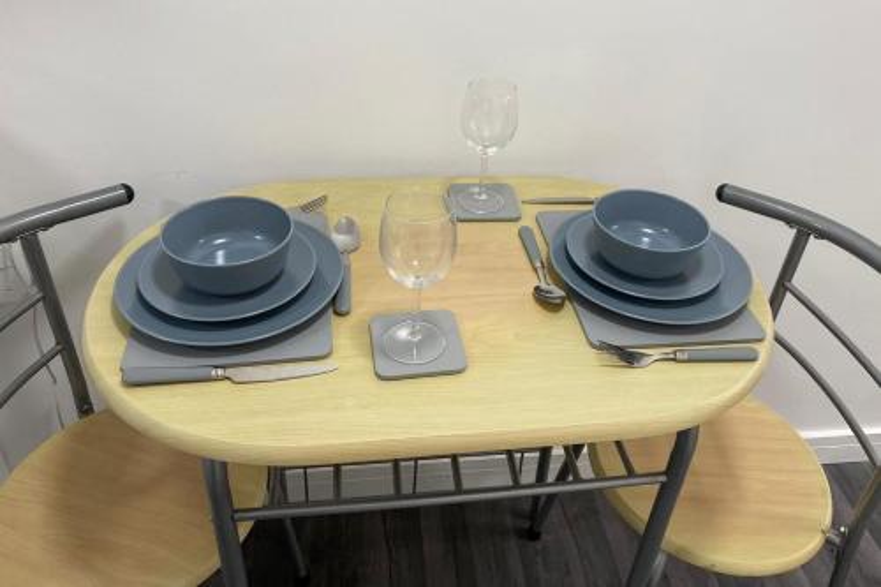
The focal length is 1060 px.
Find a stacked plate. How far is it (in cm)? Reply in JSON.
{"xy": [228, 275], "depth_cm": 117.3}
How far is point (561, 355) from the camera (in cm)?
120.4
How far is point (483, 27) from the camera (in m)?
1.476
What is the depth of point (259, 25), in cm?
143.4
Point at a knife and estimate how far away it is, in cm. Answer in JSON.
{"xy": [222, 372], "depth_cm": 114.9}
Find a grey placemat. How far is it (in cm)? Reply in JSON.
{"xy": [645, 330], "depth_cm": 123.0}
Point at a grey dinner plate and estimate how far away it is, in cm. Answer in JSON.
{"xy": [240, 326], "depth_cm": 118.8}
